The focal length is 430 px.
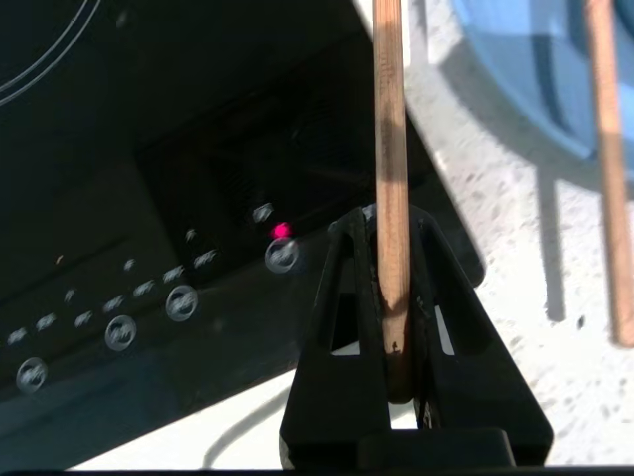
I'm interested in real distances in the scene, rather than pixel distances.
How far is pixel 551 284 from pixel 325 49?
0.13 metres

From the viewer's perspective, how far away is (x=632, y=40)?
0.15 m

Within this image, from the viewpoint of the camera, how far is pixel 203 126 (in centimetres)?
18.7

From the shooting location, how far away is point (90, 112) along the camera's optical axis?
19.9cm

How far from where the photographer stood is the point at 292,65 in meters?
0.18

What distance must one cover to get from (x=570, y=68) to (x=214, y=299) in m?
0.17

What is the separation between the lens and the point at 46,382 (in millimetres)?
194

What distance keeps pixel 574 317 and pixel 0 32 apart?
283 mm

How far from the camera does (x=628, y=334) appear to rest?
0.12 meters

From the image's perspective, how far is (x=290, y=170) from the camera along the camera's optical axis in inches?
7.03

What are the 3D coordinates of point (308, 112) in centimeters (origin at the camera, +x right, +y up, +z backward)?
(-0.4, 5.2, -17.9)

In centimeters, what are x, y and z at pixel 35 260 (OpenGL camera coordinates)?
(-12.5, -1.0, -20.0)

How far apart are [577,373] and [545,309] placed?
0.089 ft

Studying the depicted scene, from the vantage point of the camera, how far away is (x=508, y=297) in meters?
0.16
